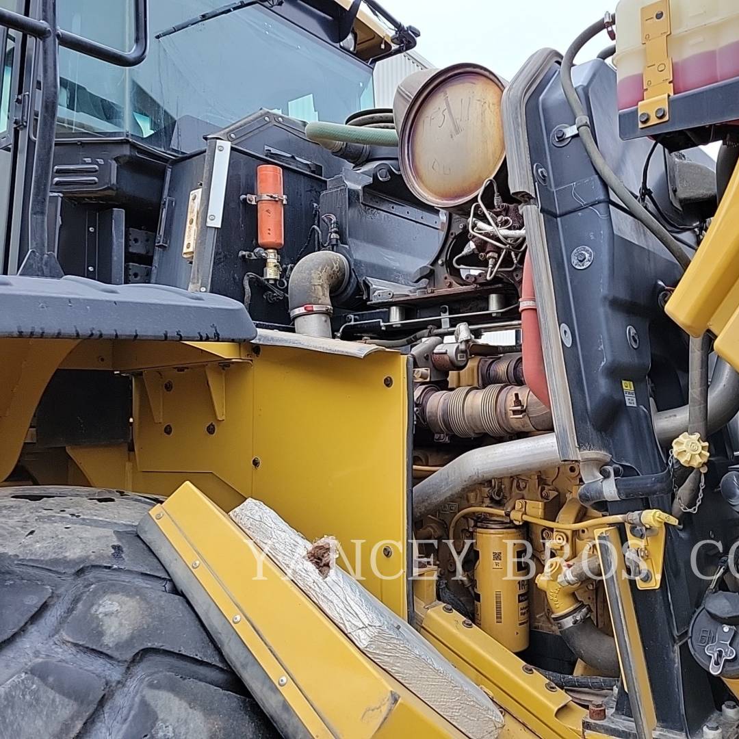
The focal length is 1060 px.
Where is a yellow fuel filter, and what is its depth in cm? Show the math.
Position in the image: (503, 584)
Endpoints: (497, 521), (510, 651)
Span in the image = sqrt((510 - 497)^2 + (651 - 521)^2) = 131 px
Real span ≈ 30.1 cm
Distance from the camera = focal length * real span / span in the image = 1060 * 30.1 / 131 = 243.6 cm
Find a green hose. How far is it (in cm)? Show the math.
Position in the image: (349, 135)
Endpoints: (304, 132), (396, 138)
Span in the image = sqrt((396 - 304)^2 + (138 - 132)^2) = 92 px
Real span ≈ 25.2 cm
Distance from the camera = focal length * real span / span in the image = 1060 * 25.2 / 92 = 290.3 cm
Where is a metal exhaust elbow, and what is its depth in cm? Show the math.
Position in the image: (485, 469)
Endpoints: (412, 499), (555, 441)
Span in the image = sqrt((555 - 412)^2 + (499 - 441)^2) = 154 px
Real span ≈ 33.9 cm
Distance from the camera = focal length * real span / span in the image = 1060 * 33.9 / 154 = 233.3 cm
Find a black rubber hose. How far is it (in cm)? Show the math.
Position in the image: (598, 156)
Endpoints: (564, 53), (683, 268)
Span in the image = sqrt((683 - 564)^2 + (268 - 53)^2) = 246 px
Real span ≈ 46.7 cm
Distance from the camera = focal length * real span / span in the image = 1060 * 46.7 / 246 = 201.2 cm
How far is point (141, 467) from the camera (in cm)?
256.1
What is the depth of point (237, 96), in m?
3.15
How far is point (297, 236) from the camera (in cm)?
291.1
